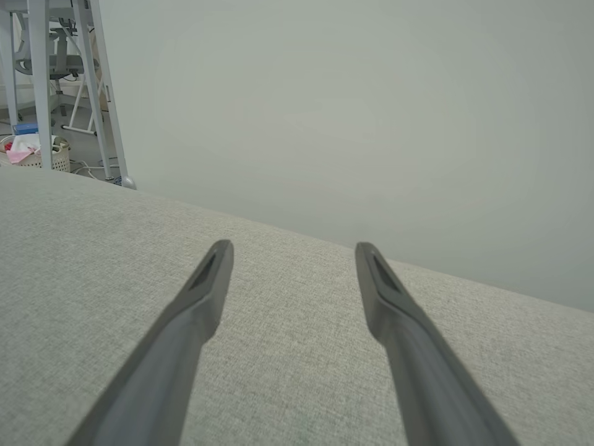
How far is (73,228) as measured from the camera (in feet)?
0.924

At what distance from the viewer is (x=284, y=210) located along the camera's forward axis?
602 mm

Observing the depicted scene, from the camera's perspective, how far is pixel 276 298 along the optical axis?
8.82 inches

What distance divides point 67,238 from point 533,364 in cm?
37.7

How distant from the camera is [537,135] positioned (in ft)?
1.311

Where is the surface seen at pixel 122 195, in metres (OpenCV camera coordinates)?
(-0.229, -0.036, 0.385)

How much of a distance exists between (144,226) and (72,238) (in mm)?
63

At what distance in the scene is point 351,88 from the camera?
0.460 metres

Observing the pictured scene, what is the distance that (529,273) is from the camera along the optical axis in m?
0.477

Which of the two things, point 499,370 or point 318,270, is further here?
point 318,270

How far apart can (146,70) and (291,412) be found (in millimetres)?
667

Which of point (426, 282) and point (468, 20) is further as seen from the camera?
point (468, 20)

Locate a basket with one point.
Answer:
[34, 160]

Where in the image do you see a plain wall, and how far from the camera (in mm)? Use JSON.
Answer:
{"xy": [382, 124], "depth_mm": 466}

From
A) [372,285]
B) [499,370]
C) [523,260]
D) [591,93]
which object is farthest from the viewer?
[523,260]

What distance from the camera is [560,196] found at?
0.418 m

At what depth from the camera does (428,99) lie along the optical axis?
429mm

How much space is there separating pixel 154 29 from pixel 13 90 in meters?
1.531

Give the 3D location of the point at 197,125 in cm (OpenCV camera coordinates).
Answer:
(-19.9, -19.5, 59.7)
